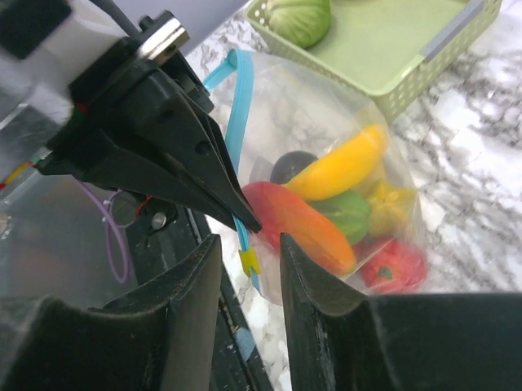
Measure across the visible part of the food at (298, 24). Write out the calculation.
Real span: about 9.3 cm
Edge pixels: (268, 24), (329, 24)
Apparent span = 329 - 268 = 61 px
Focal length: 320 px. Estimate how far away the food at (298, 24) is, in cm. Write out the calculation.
Distance = focal length * real span / apparent span = 320 * 9.3 / 61 = 48.8 cm
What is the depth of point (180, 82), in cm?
16.8
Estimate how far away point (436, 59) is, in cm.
36.8
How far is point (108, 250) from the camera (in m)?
0.575
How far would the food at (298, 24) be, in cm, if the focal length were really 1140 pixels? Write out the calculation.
Distance = focal length * real span / apparent span = 1140 * 9.3 / 61 = 173.8 cm
